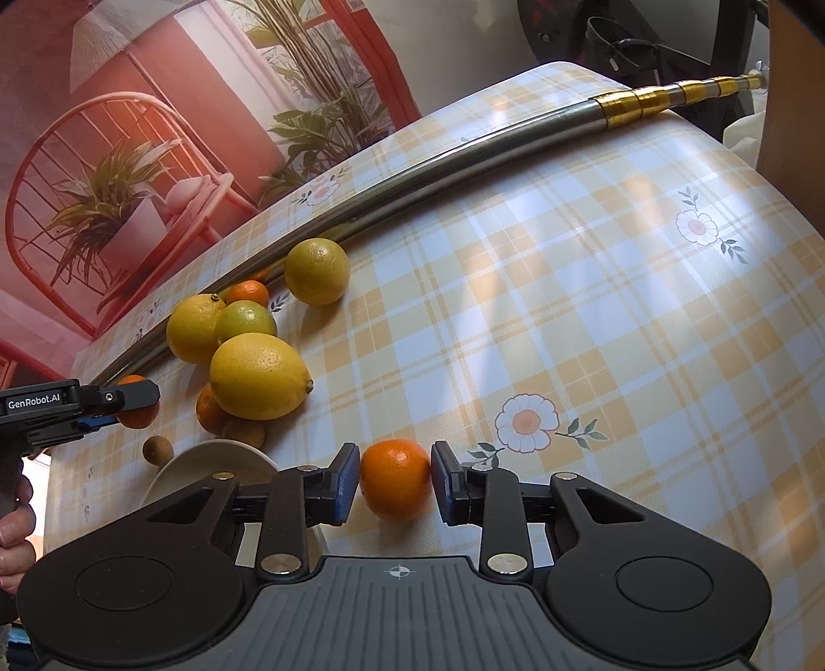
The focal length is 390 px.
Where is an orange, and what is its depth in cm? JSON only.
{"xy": [396, 488], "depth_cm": 13.0}
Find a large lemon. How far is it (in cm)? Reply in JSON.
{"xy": [259, 378], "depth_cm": 20.8}
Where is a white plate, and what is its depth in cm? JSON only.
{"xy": [207, 457], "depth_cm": 22.9}
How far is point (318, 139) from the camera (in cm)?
72.6
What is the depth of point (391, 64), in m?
0.708
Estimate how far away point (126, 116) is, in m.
0.437
